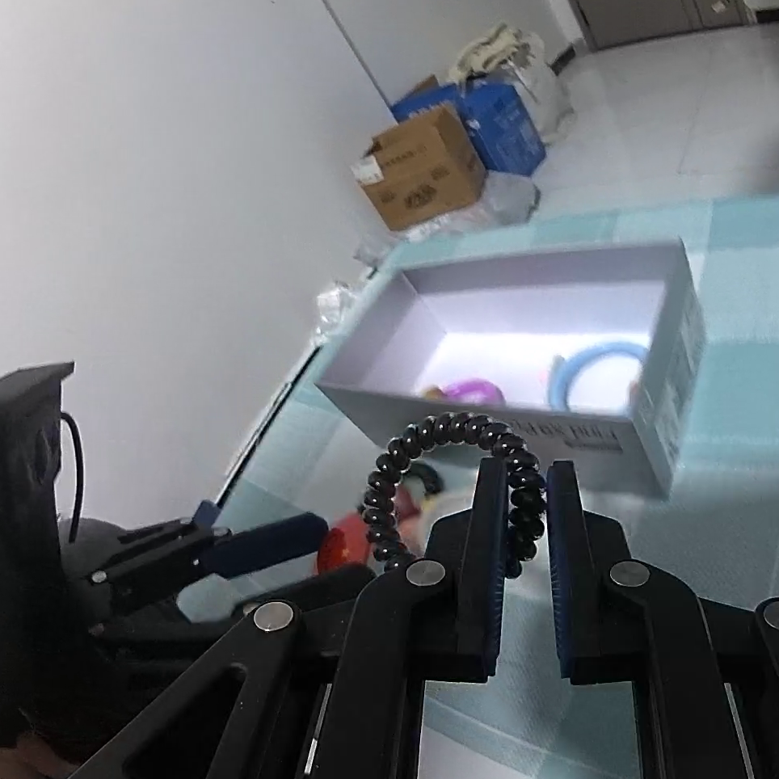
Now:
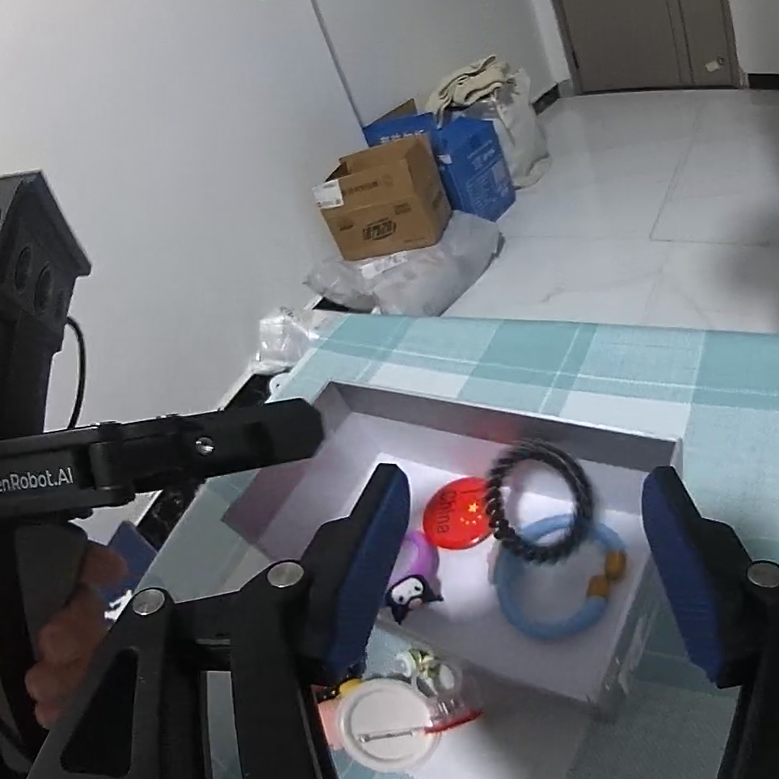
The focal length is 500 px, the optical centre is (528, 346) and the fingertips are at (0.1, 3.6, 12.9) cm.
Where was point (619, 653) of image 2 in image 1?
[648, 389]
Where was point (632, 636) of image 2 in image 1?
[663, 392]
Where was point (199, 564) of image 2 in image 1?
[293, 453]
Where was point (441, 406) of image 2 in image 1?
[493, 265]
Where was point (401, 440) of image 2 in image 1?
[462, 317]
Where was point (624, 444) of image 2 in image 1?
[642, 255]
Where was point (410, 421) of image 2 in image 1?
[470, 289]
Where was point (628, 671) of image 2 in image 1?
[668, 440]
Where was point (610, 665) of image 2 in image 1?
[639, 390]
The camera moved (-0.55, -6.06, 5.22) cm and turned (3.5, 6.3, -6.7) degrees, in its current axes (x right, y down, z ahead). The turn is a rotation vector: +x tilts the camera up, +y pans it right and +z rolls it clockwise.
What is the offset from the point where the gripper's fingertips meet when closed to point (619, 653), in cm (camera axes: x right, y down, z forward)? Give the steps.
Same point in image 1: (648, 389)
Lens distortion: too large to triangulate
Depth ≈ 12.8 cm
Right of the camera ≈ 2.7 cm
Down from the camera ≈ 9.2 cm
From the fingertips = (right, down, depth) - fingertips = (2.7, 9.2, 12.8) - (0.1, 3.6, 12.9) = (2.6, 5.6, -0.1) cm
Between the fingers? no
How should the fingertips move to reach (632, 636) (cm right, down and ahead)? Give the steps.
Same point in image 1: (663, 392)
Lens distortion: too large to triangulate
Depth ≈ 14.1 cm
Right of the camera ≈ 3.4 cm
Down from the camera ≈ 9.5 cm
From the fingertips = (right, down, depth) - fingertips = (3.4, 9.5, 14.1) - (0.1, 3.6, 12.9) = (3.3, 5.9, 1.2) cm
Between the fingers? no
